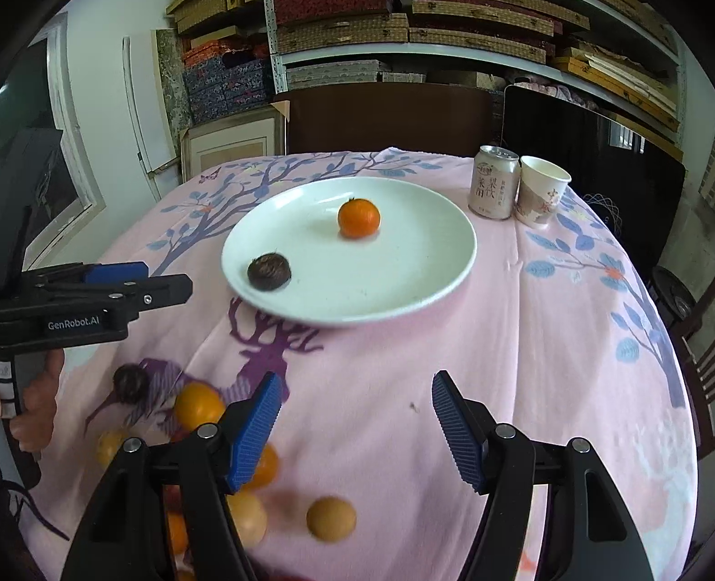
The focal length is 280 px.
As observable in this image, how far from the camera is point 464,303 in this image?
234 millimetres

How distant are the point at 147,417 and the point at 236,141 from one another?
126.3 cm

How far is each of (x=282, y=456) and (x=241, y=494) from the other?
4.1 centimetres

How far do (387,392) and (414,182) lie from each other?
348 millimetres

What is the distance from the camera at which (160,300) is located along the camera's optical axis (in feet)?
0.430

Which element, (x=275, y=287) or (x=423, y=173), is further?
(x=423, y=173)

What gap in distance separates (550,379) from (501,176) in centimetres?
24.6

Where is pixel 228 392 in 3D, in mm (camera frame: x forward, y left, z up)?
(186, 98, -76)

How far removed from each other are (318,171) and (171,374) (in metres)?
0.411

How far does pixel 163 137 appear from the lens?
1045 millimetres

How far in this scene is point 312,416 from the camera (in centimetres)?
17.2

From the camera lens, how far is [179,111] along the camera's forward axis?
106.9 centimetres

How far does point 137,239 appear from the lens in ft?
1.232

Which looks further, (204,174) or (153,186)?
(153,186)

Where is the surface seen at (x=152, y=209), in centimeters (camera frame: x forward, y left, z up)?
(46.2, 43.4, 17.9)

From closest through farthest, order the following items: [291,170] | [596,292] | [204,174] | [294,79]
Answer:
[596,292] < [291,170] < [204,174] < [294,79]

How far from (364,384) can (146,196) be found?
1506 millimetres

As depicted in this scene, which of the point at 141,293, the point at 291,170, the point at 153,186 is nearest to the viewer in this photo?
the point at 141,293

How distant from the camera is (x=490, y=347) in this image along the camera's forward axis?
0.199m

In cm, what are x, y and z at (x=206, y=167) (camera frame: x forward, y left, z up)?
(116.0, 74.9, 62.2)

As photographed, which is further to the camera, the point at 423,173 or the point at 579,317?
the point at 423,173

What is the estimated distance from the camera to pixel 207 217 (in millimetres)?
396

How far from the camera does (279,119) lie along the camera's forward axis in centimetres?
99.5
